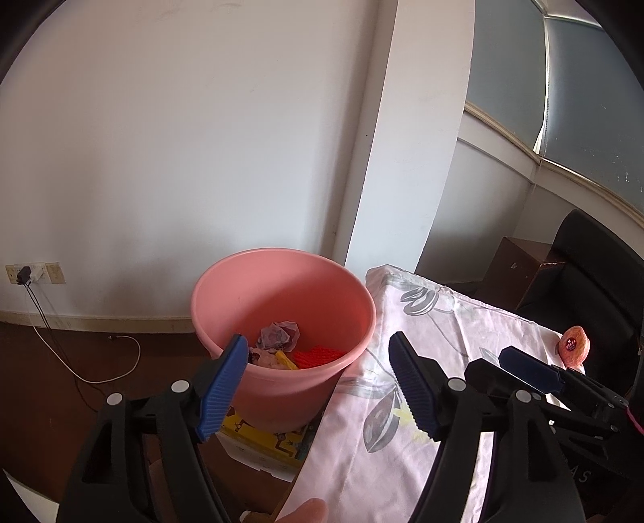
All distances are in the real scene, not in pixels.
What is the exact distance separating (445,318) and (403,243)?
0.401m

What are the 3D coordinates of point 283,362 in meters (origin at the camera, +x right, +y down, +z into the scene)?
(-0.056, 0.135, 0.359)

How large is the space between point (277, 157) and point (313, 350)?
1.572ft

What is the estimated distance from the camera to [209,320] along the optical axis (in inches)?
11.43

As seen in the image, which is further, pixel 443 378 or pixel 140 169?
pixel 140 169

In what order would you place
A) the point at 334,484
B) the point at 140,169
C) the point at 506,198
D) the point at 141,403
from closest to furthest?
1. the point at 141,403
2. the point at 334,484
3. the point at 140,169
4. the point at 506,198

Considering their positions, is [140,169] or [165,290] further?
[165,290]

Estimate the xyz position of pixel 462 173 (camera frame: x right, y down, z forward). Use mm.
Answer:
(623, -440, 898)

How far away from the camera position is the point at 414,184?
0.618 meters

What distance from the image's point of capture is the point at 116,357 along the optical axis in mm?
620

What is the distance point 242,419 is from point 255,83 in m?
0.715

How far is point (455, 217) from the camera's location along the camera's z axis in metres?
1.031

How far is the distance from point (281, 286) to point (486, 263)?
1.452 metres

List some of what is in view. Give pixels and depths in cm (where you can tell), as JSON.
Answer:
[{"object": "apple", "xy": [574, 348]}, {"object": "yellow box", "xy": [262, 439], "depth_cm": 33.7}, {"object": "pink bucket", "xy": [250, 282], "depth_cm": 37.8}]

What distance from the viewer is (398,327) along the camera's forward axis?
32.8cm

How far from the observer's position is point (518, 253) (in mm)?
624

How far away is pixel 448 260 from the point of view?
1188mm

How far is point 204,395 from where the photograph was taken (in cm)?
7.0
